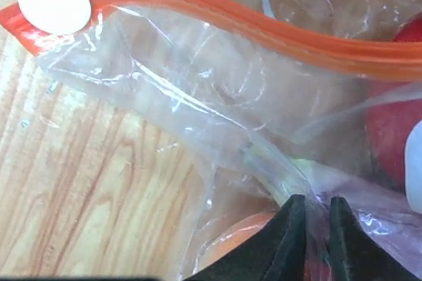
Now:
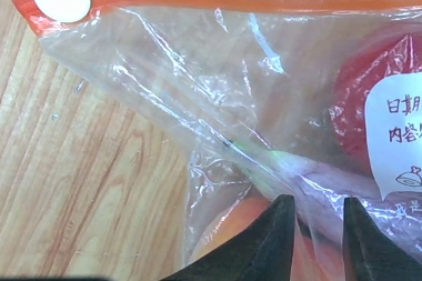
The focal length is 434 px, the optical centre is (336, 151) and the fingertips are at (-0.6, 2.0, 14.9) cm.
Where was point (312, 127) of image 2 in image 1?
[346, 140]
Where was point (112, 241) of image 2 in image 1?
[101, 268]
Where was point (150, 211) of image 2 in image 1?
[144, 233]
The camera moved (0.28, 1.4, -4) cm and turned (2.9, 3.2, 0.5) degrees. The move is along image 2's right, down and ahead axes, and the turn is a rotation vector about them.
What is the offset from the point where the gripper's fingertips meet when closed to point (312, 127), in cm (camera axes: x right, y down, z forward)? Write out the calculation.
Match in image 1: (346, 140)
Lens distortion: small
Corrected for the turn = (346, 140) rotated by (-2.9, -3.2, -0.5) degrees = (322, 162)
Disparity in y = 162 - 127 = 35 px
Pixels from centre = 162 - 151 = 11 px
Depth = (focal length * move down - pixels from centre * move ahead) / disparity = (434 * 1.4 - 11 * (-4)) / 35 = (607.6 - (-44)) / 35 = 651.6 / 35 = 18.6 cm
Right of the camera = (x - centre x) * depth / focal length = (312 - 336) * 18.6 / 434 = -1.0 cm
Down from the camera = (y - centre y) * depth / focal length = (127 - 151) * 18.6 / 434 = -1.0 cm
From the fingertips = (right, down, depth) - fingertips = (-1.0, -1.0, 18.6) - (-0.6, 2.0, 14.9) = (-0.4, -3.0, 3.7) cm
Between the fingers? no
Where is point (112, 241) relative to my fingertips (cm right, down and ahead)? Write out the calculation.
Match in image 1: (101, 268)
Lens distortion: small
Corrected for the turn = (101, 268) rotated by (-2.9, -3.2, -0.5) degrees = (66, 299)
Disparity in y = 299 - 241 = 58 px
Pixels from centre = 299 - 151 = 148 px
Depth = (focal length * move down - pixels from centre * move ahead) / disparity = (434 * 1.4 - 148 * (-4)) / 58 = (607.6 - (-592)) / 58 = 1199.6 / 58 = 20.7 cm
Right of the camera = (x - centre x) * depth / focal length = (112 - 336) * 20.7 / 434 = -10.7 cm
Down from the camera = (y - centre y) * depth / focal length = (241 - 151) * 20.7 / 434 = 4.3 cm
From the fingertips = (right, down, depth) - fingertips = (-10.7, 4.3, 20.7) - (-0.6, 2.0, 14.9) = (-10.1, 2.3, 5.8) cm
Between the fingers? no
